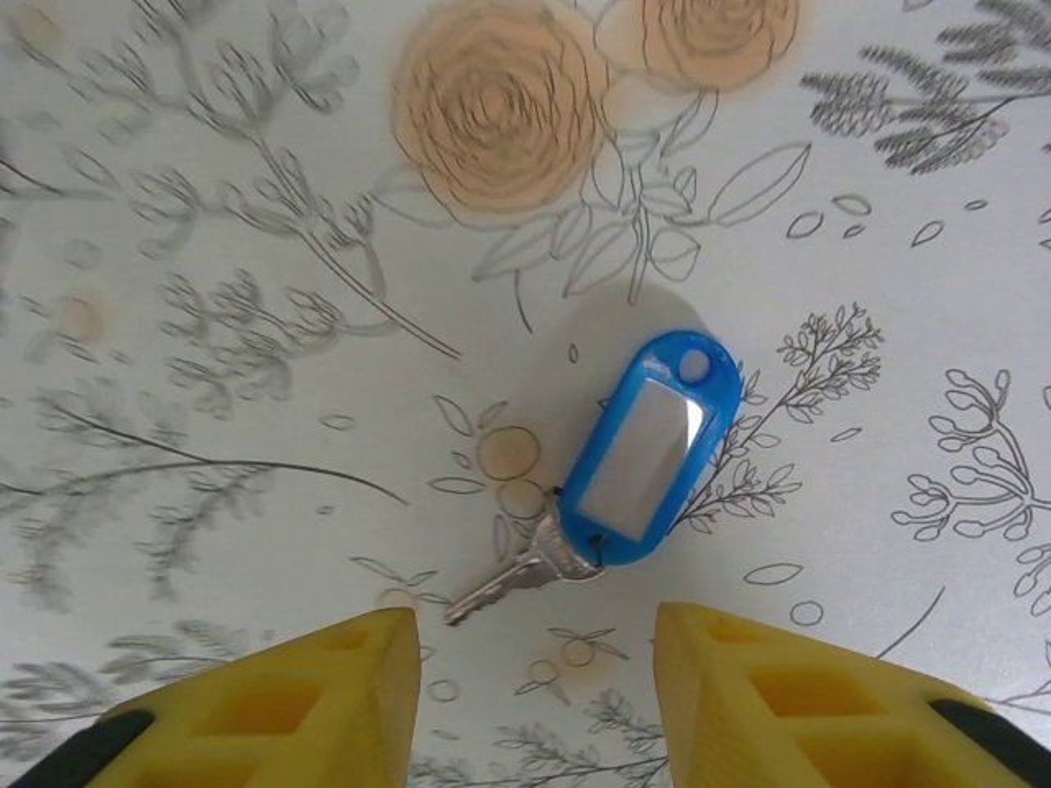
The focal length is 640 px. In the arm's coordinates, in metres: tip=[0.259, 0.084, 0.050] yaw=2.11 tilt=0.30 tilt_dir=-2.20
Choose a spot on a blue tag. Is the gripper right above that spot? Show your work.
Blue tag: pixel (641, 453)
Spot straight below the gripper: (557, 540)
Offset right in the image ≈ 0.017 m
Offset up in the image ≈ 0.019 m
Image right, in the arm's axes = (cos(yaw), sin(yaw)) = (cos(2.11), sin(2.11)) = (-0.513, 0.858)
Image up, in the arm's axes = (-sin(yaw), cos(yaw)) = (-0.858, -0.513)
Move = offset right * image right + offset up * image up = 0.017 * (-0.513, 0.858) + 0.019 * (-0.858, -0.513) = (-0.025, 0.005) m
Goal = tip + move = (0.259, 0.084) + (-0.025, 0.005) = (0.234, 0.089) m
Length of the move = sqrt((-0.025)^2 + 0.005^2) = 0.025 m
Lined up (within 0.02 m)? 0.025 >= 0.02, so no
